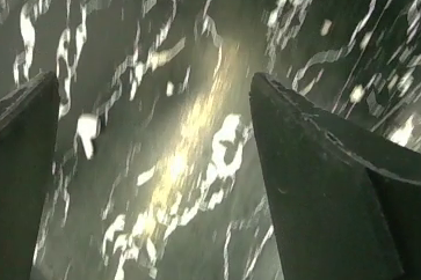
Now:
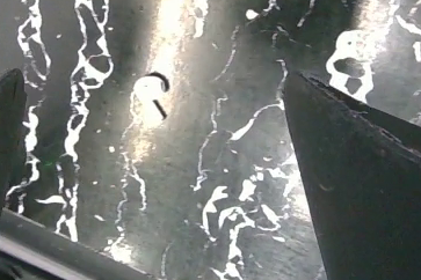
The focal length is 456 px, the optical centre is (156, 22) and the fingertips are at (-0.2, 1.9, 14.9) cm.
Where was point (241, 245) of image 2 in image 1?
[125, 274]
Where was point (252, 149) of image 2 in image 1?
[148, 195]
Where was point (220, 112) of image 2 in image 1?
[133, 159]
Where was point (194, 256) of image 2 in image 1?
[89, 273]
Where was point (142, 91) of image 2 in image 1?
[83, 129]
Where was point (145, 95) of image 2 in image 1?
[86, 132]
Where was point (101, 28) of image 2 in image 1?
[69, 75]
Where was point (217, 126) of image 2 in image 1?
[129, 169]
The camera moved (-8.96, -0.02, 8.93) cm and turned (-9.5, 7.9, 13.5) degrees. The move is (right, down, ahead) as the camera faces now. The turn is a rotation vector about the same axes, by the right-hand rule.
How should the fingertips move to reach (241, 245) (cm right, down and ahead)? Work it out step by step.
In image 1: (125, 274)
Lens distortion: small
Without the rotation = (125, 274) rotated by (9.5, -7.9, -13.5) degrees = (114, 193)
Shift in x = 114 - 241 = -127 px
Pixels from centre = 114 - 156 = -42 px
Depth = (focal length × move right - pixels from centre × move ahead) / shift = (456 × (-8.96) - (-42) × 8.93) / (-127) = (-4085.76 - (-375.06)) / (-127) = -3710.7 / (-127) = 29.2 cm
Right of the camera ≈ 5.5 cm
Down from the camera ≈ 14.5 cm
Offset = (right, down, depth) - fingertips = (5.5, 14.5, 29.2) - (-0.2, 1.9, 14.9) = (5.7, 12.6, 14.3) cm
If I closed now, would that point be between the fingertips? no
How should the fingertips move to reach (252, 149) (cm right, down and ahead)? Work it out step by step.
In image 1: (148, 195)
Lens distortion: small
Without the rotation = (148, 195) rotated by (9.5, -7.9, -13.5) degrees = (117, 119)
Shift in x = 117 - 252 = -135 px
Pixels from centre = 117 - 156 = -39 px
Depth = (focal length × move right - pixels from centre × move ahead) / shift = (456 × (-8.96) - (-39) × 8.93) / (-135) = (-4085.76 - (-348.27)) / (-135) = -3737.49 / (-135) = 27.7 cm
Right of the camera = (x - centre x) × depth / focal length = (252 - 156) × 27.7 / 456 = 5.8 cm
Down from the camera = (y - centre y) × depth / focal length = (149 - 22) × 27.7 / 456 = 7.7 cm
Offset = (right, down, depth) - fingertips = (5.8, 7.7, 27.7) - (-0.2, 1.9, 14.9) = (6.0, 5.8, 12.8) cm
If I closed now, would that point be between the fingertips? no
